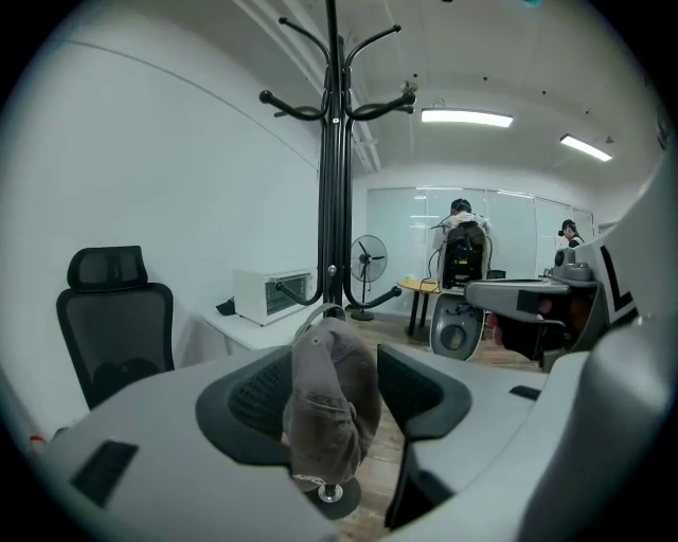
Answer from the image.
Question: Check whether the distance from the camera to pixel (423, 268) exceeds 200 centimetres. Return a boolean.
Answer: True

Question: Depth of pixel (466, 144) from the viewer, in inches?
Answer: 93.1

